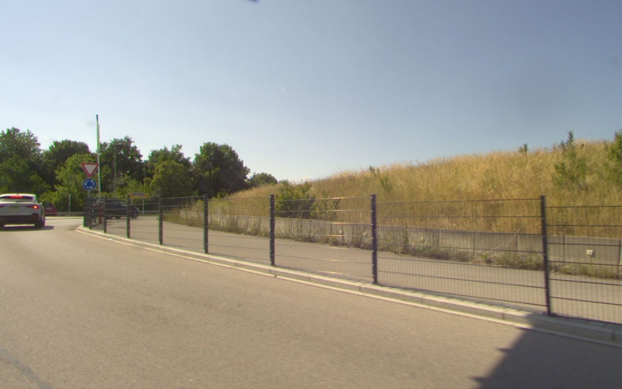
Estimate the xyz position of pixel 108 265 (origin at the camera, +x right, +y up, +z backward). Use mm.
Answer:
(-4136, -1389, -9016)

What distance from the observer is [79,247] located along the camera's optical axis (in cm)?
1200

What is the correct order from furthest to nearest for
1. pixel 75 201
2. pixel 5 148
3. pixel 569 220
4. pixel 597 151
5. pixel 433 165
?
1. pixel 5 148
2. pixel 75 201
3. pixel 433 165
4. pixel 597 151
5. pixel 569 220

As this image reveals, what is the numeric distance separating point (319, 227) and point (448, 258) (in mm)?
4949

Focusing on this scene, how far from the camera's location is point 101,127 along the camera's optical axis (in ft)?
81.0

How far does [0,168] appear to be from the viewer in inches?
2540

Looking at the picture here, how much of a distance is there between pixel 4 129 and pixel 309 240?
282 ft

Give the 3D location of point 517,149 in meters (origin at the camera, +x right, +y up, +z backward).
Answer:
(11.13, 2.32, -21.47)

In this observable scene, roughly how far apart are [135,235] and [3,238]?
12.8 feet

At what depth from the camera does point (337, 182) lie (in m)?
24.8

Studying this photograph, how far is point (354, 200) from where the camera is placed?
1937 cm

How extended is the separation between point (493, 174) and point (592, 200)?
5320 millimetres

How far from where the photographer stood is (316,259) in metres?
9.70

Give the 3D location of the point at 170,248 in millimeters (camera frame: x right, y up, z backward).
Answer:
(-3587, -1315, -11146)

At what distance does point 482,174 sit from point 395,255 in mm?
8542

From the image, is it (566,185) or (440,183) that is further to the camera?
(440,183)

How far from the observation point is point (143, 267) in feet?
28.5

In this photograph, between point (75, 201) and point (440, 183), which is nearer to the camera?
point (440, 183)

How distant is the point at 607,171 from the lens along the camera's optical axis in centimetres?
1363

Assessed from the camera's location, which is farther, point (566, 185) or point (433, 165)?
point (433, 165)

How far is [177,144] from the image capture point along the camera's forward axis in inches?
3175

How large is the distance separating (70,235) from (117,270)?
325 inches

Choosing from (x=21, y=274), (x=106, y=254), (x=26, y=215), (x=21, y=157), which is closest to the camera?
(x=21, y=274)
